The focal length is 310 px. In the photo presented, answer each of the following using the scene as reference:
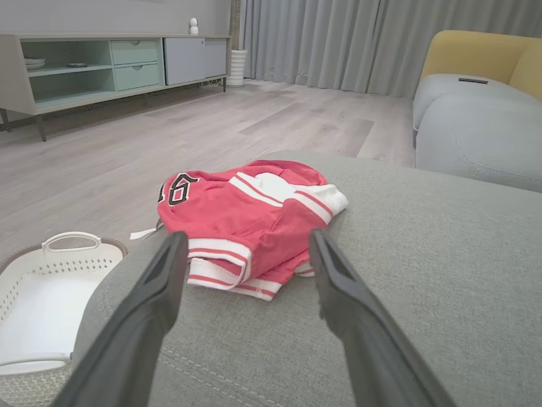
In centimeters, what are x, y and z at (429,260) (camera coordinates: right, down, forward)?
(15.1, 5.4, 30.6)

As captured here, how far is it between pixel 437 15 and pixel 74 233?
3924 mm

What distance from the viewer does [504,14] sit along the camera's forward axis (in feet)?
10.136

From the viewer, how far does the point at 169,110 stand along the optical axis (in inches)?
92.47

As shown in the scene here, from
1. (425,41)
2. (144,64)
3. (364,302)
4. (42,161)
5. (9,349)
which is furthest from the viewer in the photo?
(425,41)

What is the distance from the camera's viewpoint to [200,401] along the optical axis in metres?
0.207

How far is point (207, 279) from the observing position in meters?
0.245

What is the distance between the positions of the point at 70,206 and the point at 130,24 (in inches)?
76.27

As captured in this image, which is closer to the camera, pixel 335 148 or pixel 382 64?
pixel 335 148

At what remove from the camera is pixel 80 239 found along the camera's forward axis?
0.638 meters

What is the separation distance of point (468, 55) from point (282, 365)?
3.118 meters

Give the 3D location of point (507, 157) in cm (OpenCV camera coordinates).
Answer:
(52.9, -10.4, 72.3)

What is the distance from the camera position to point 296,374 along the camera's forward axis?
0.709ft

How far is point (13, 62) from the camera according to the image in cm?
136.3

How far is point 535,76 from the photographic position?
78.47 inches

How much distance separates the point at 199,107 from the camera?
2.499m

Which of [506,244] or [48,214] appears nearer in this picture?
[506,244]

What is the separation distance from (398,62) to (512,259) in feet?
12.546

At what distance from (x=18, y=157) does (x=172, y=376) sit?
1.655m

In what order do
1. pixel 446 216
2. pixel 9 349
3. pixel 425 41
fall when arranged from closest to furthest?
pixel 446 216 → pixel 9 349 → pixel 425 41

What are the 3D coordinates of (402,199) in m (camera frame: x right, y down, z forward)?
(0.168, -0.005, 0.411)

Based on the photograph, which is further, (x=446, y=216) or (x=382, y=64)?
(x=382, y=64)

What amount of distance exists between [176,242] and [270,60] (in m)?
4.361
